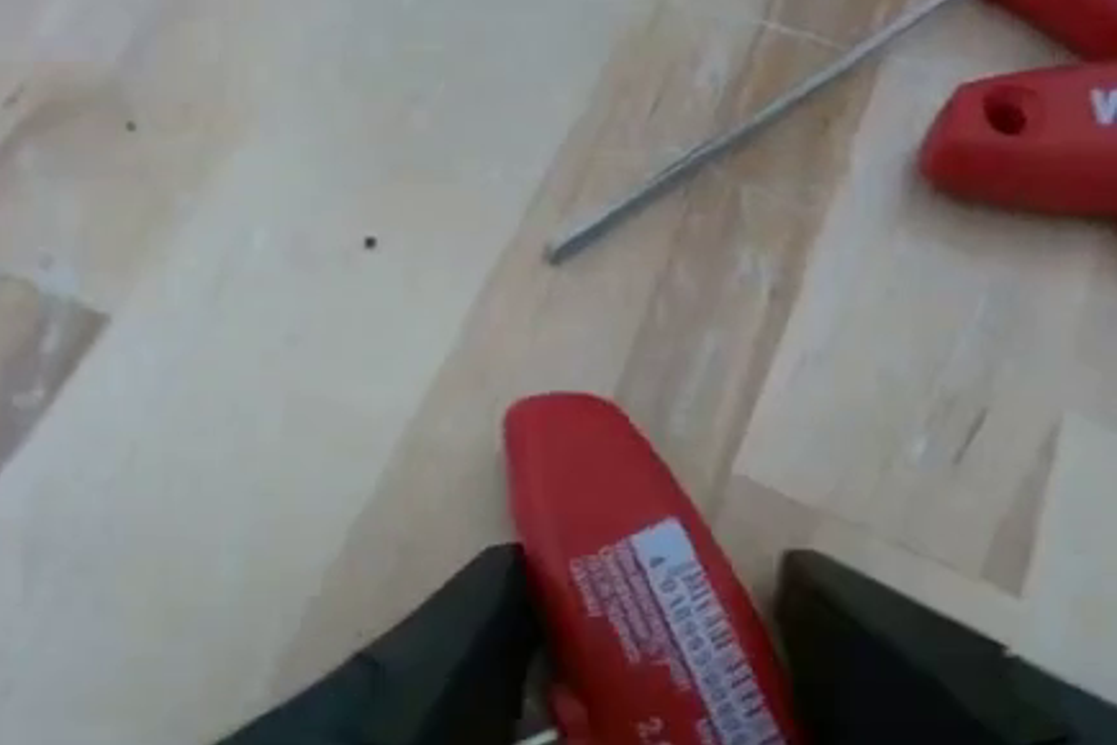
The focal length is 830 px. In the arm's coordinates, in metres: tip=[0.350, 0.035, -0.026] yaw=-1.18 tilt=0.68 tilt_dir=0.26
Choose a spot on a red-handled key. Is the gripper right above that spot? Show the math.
Red-handled key: at (674, 694)
Where the gripper would land: (659, 589)
Gap right in the image ≈ -0.003 m
Gap up in the image ≈ -0.014 m
Image right, in the arm's axes = (cos(yaw), sin(yaw)) = (cos(-1.18), sin(-1.18)) = (0.381, -0.925)
Image up, in the arm's axes = (-sin(yaw), cos(yaw)) = (0.925, 0.381)
Move = gap right × image right + gap up × image up = -0.003 × (0.381, -0.925) + (-0.014) × (0.925, 0.381) = (-0.014, -0.003) m
Goal = tip + move = (0.350, 0.035) + (-0.014, -0.003) = (0.336, 0.032) m
Distance to move = √((-0.014)² + (-0.003)²) = 0.014 m
Lined up (within 0.02 m)? 0.014 < 0.02, so yes
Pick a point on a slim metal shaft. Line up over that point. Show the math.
Slim metal shaft: at (730, 142)
Where the gripper would land: (659, 589)
Gap right in the image ≈ 0.011 m
Gap up in the image ≈ 0.065 m
Image right, in the arm's axes = (cos(yaw), sin(yaw)) = (cos(-1.18), sin(-1.18)) = (0.381, -0.925)
Image up, in the arm's axes = (-sin(yaw), cos(yaw)) = (0.925, 0.381)
Move = gap right × image right + gap up × image up = 0.011 × (0.381, -0.925) + 0.065 × (0.925, 0.381) = (0.064, 0.015) m
Goal = tip + move = (0.350, 0.035) + (0.064, 0.015) = (0.414, 0.050) m
Distance to move = √(0.064² + 0.015²) = 0.066 m
Lined up before the move (within 0.02 m)? 0.066 ≥ 0.02, so no
